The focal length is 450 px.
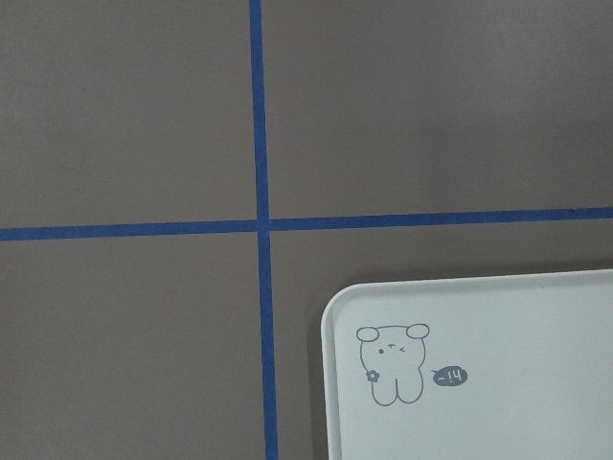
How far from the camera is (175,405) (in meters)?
0.348

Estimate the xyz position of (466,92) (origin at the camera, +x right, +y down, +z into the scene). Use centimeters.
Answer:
(13.9, -12.2, 38.7)

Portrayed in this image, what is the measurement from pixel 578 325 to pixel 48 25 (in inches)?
20.04

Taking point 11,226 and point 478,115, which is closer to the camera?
point 11,226

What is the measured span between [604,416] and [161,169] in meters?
0.417

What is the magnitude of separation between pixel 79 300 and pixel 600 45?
1.636ft

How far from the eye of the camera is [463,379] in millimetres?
360

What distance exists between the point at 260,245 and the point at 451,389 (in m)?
0.194

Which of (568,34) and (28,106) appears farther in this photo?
(568,34)

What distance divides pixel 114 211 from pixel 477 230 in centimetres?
30.0

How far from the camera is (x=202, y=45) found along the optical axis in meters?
0.377

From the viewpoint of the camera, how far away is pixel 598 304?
0.373m

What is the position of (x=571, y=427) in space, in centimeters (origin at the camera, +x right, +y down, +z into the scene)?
(21.6, 15.9, 36.2)

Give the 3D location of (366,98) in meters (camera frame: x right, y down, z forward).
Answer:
(0.051, -0.115, 0.381)

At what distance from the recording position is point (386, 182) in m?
0.375

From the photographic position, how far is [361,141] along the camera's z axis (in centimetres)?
37.7

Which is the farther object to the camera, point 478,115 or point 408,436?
point 478,115

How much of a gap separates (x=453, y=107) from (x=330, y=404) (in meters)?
0.268

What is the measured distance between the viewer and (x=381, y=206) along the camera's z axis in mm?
373

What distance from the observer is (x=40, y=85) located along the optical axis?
0.365 m

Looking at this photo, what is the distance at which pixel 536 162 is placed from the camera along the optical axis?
385mm
